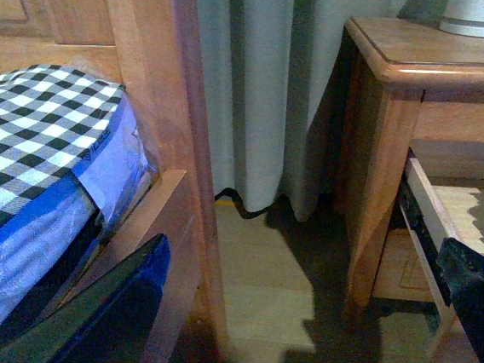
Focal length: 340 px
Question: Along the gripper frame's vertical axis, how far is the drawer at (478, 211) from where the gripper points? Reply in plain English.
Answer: The up/down offset of the drawer at (478, 211) from the tool axis, in the tool frame, is 18 centimeters down.

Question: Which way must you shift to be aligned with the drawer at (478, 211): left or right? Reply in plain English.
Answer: Compared with the jaws, the drawer at (478, 211) is off to the right.

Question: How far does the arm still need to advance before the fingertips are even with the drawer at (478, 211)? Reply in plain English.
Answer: The approach depth from the fingertips to the drawer at (478, 211) is about 27 centimeters.

